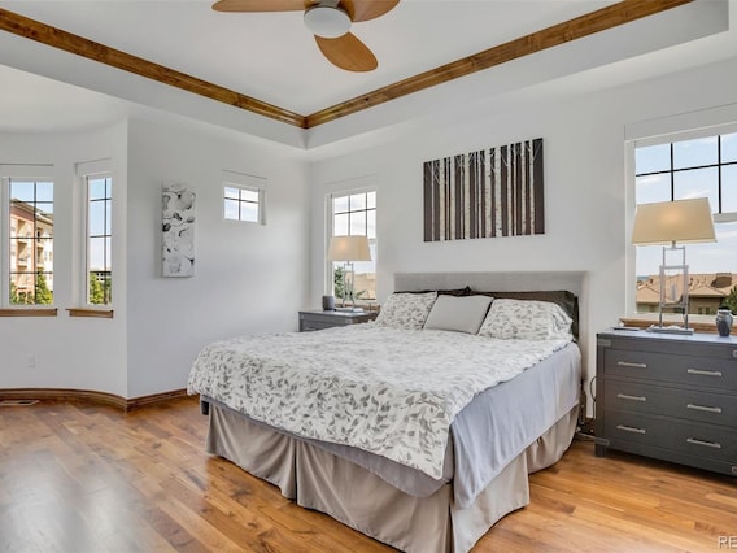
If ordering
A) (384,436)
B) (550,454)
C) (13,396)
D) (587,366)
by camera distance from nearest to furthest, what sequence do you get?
(384,436) → (550,454) → (587,366) → (13,396)

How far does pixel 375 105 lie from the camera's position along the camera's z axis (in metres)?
4.06

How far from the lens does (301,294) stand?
5.37 metres

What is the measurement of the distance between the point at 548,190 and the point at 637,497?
223cm

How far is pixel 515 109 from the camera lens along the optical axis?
139 inches

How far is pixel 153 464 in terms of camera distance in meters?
2.70

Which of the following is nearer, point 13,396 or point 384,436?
point 384,436

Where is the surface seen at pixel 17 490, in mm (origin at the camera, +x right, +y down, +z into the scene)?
(-1857, 1132, 2392)

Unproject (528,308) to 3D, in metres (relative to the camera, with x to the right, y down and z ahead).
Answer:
(1.16, 0.23, 3.11)

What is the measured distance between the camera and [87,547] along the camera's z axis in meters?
1.89

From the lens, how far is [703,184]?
2.86 metres

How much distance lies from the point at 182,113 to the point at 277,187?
143cm

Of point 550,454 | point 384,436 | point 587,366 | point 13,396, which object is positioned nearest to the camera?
point 384,436

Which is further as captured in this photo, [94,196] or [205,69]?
[94,196]

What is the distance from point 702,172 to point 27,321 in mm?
5804

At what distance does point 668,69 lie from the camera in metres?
2.80

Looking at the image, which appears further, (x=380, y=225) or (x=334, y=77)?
(x=380, y=225)

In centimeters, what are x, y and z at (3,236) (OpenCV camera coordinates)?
(-351, -38, 435)

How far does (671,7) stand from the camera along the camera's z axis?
98.8 inches

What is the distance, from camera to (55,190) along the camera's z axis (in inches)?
170

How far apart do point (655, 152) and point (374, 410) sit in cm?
278

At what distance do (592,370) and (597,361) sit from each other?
52cm

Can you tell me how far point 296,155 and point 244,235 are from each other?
1.10 meters
